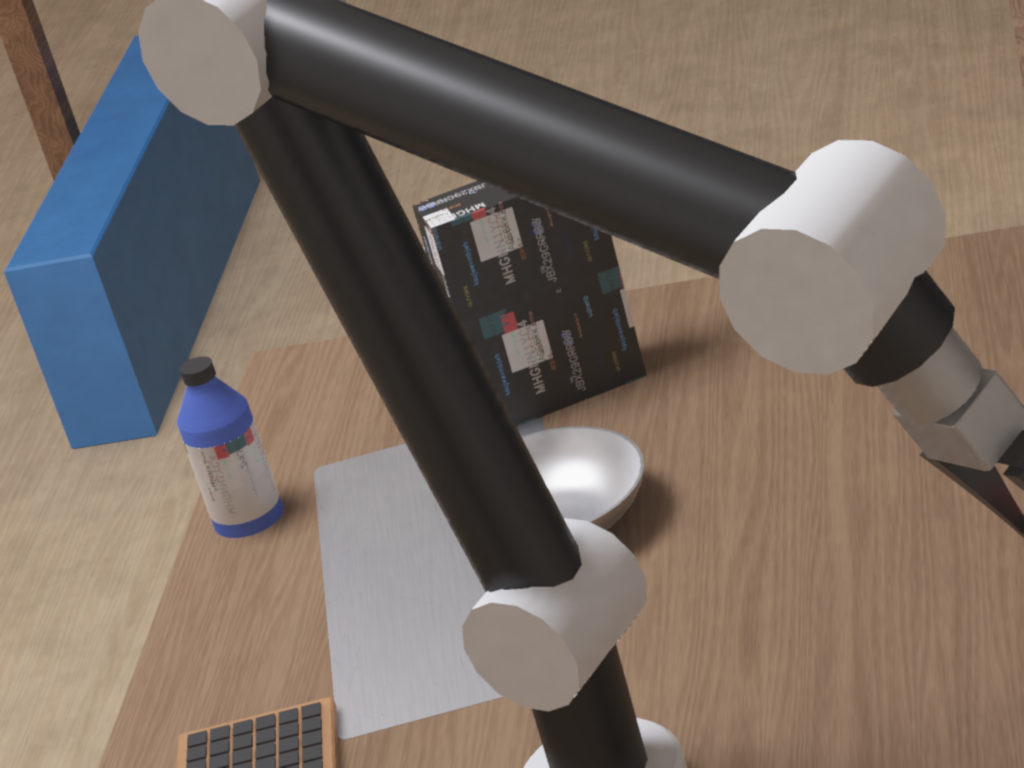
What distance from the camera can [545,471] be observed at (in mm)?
2340

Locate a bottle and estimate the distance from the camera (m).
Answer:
(226,453), 2.357 m

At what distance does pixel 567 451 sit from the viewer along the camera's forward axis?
2340 mm

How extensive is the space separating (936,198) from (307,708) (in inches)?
32.82

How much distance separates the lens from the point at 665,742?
76.24 inches

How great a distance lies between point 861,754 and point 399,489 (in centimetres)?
62.3

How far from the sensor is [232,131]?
14.851ft

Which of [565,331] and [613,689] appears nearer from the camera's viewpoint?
[613,689]

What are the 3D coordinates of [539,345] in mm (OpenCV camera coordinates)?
(25, -35, 2422)

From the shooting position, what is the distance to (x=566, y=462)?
233.8 cm

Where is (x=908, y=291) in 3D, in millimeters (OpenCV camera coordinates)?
(220, -51, 1464)

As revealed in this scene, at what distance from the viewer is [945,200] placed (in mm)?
3969

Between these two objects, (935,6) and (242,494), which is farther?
(935,6)

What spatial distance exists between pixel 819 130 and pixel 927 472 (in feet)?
6.959

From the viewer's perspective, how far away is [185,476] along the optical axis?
3.808 m

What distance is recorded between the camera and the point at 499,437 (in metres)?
1.787

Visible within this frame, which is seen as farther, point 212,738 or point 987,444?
point 212,738

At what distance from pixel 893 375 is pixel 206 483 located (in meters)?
1.028
